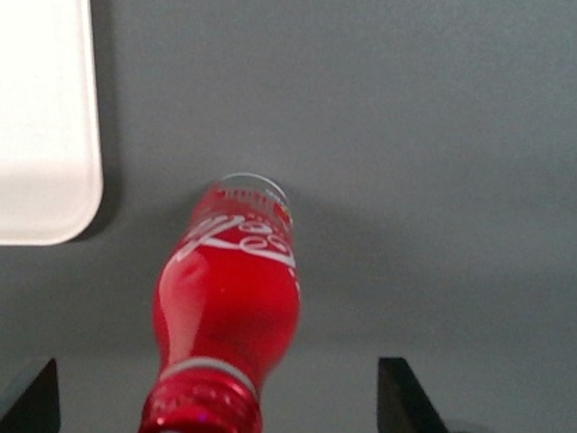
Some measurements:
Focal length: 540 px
Operator: Can you tell me whether the point at (432, 392) or the coke bottle at (217, 335) is closer to the camera?
Robot: the coke bottle at (217, 335)
Operator: What distance is the point at (503, 101) from the camera at (centimetres)?
Robot: approximately 28.8 cm
Operator: the point at (525, 428) vs the point at (197, 276), which is further away
Robot: the point at (525, 428)
